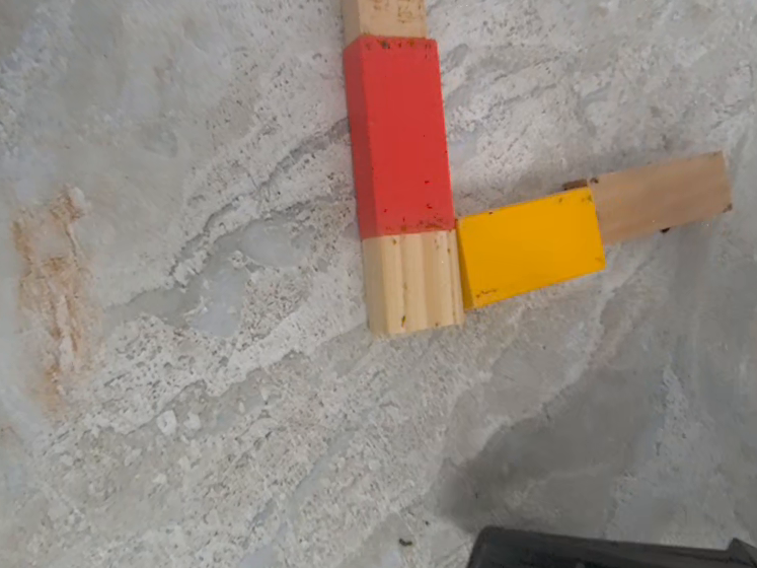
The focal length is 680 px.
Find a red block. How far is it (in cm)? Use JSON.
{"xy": [403, 183], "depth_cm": 21.9}
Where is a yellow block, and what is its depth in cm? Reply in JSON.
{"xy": [532, 245], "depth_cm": 23.9}
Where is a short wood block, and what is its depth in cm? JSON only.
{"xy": [667, 195], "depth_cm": 26.9}
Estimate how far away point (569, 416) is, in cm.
26.0
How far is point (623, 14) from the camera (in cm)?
28.4
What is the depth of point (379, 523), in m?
0.225
